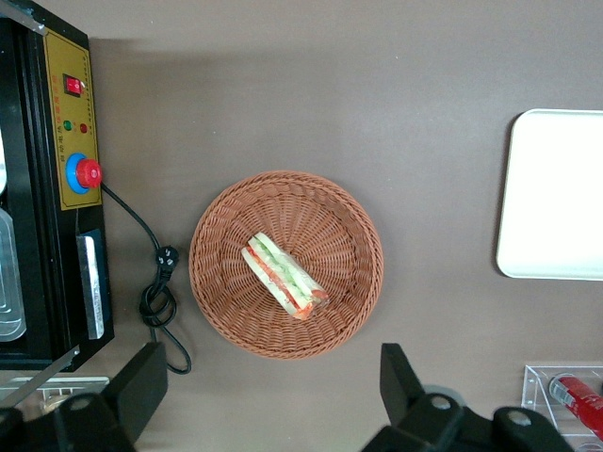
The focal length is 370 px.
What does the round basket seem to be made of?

Woven wicker

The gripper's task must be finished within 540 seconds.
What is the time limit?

540 seconds

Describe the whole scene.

A grey surface holds a round woven basket with a sandwich in it, and a white tray lies to the right. On the left is a black machine with a yellow control panel and a coiled black cord beside it. Dark gripper parts show along the bottom edge, near a red can in a clear container.

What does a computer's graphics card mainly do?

Renders images for display

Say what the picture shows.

A wrapped sandwich sits in a round basket on a grey surface, with a black machine, a white tray and a red can around it.

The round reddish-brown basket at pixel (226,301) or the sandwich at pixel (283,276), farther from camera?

the round reddish-brown basket

